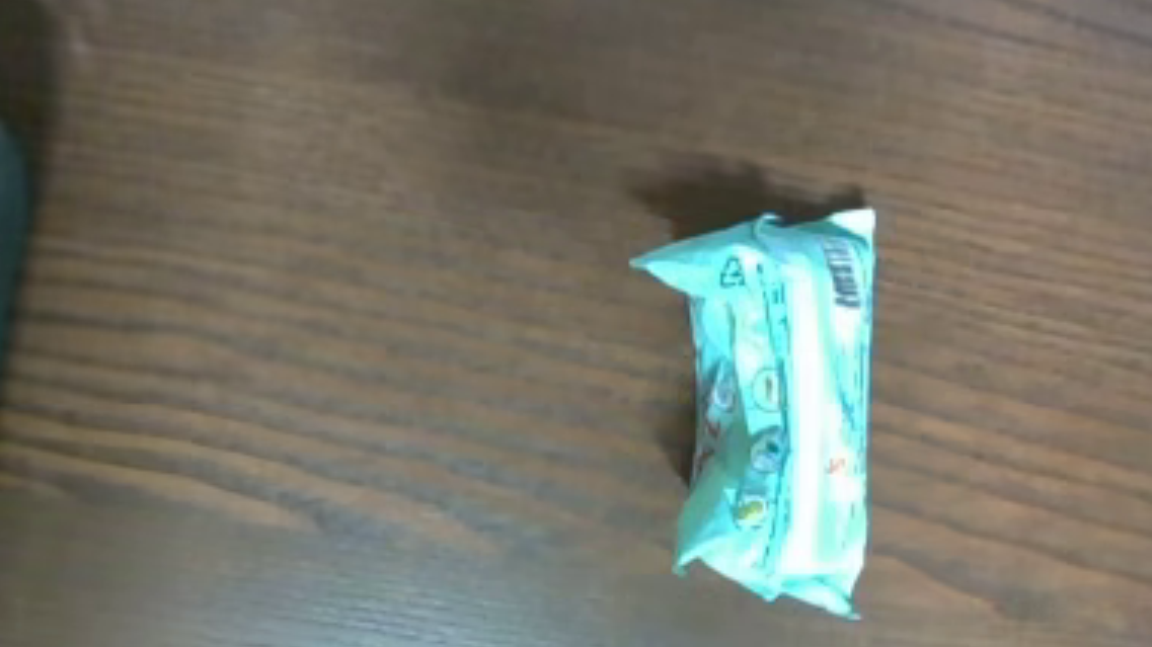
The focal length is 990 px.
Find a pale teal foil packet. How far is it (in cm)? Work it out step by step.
Pixel: (773, 277)
Edges: (753, 223), (753, 587)
Size in pixels = 587 - 223 = 364 px
Physical size ~ 10.5 cm
Distance from the camera = focal length * physical size / size in pixels = 990 * 10.5 / 364 = 28.6 cm
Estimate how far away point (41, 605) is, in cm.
30.7
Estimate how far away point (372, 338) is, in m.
0.317
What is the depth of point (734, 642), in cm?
31.8
